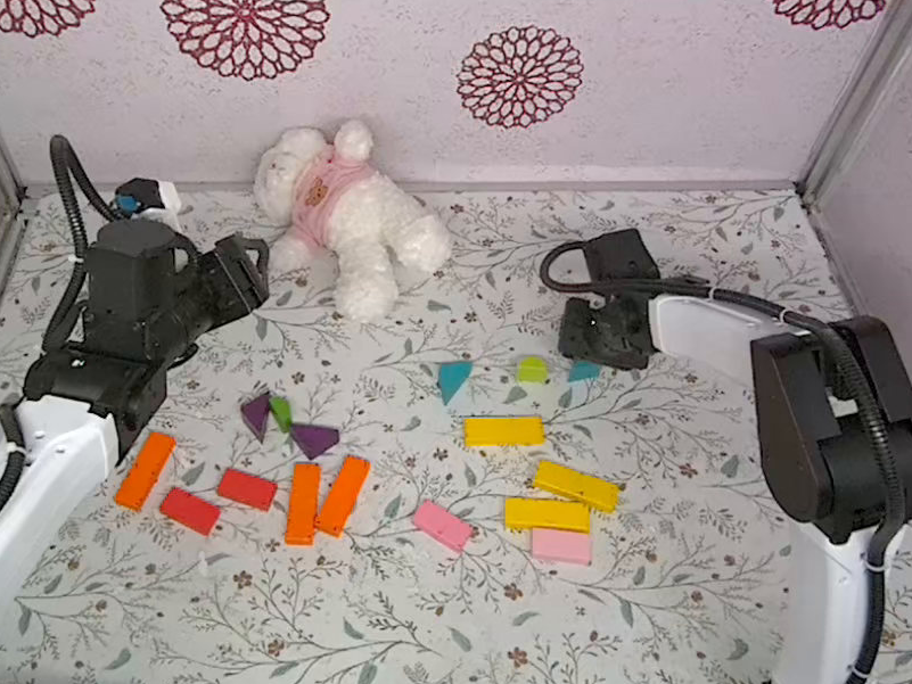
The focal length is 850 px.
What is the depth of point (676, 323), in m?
0.736
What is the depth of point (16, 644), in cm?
83.9
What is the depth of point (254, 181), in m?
1.181
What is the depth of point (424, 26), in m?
1.083
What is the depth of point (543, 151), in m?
1.248
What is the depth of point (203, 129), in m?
1.202
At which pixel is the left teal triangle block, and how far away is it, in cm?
(453, 373), 103.4 cm
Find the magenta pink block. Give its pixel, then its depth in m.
(434, 520), 0.913 m
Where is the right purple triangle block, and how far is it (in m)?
(312, 439), 0.968 m
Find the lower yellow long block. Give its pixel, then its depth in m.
(518, 512), 0.921 m
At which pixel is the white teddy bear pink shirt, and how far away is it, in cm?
(327, 197), 111.2 cm
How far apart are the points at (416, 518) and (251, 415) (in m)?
0.222
